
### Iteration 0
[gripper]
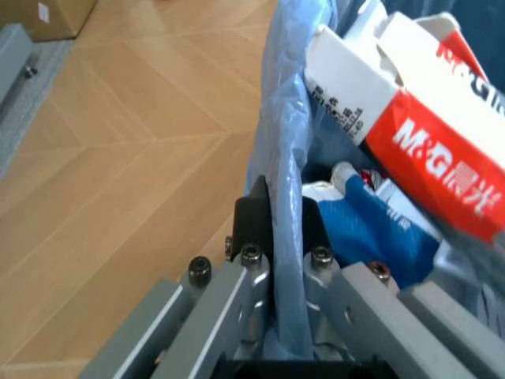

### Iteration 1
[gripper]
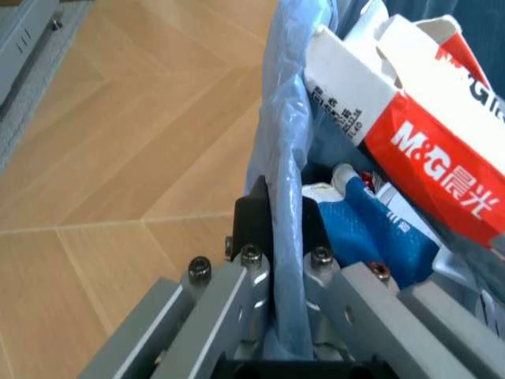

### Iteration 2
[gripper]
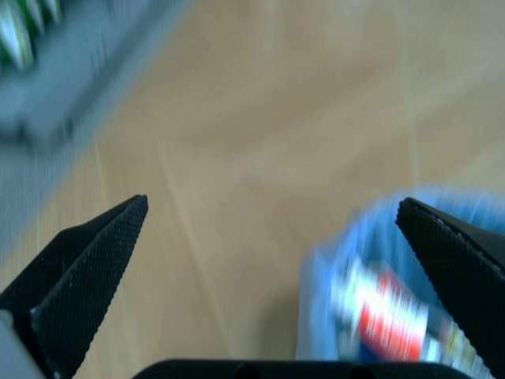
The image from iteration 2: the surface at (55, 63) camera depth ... 25.8 inches
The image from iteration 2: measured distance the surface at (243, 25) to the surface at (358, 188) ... 25.3 inches
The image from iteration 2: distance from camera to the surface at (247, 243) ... 20.3 inches
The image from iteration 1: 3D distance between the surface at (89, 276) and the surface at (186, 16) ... 30.3 inches
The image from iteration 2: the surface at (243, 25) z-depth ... 36.8 inches
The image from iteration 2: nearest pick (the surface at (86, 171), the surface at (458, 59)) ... the surface at (86, 171)
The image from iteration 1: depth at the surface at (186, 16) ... 37.9 inches
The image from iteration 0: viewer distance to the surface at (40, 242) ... 22.3 inches
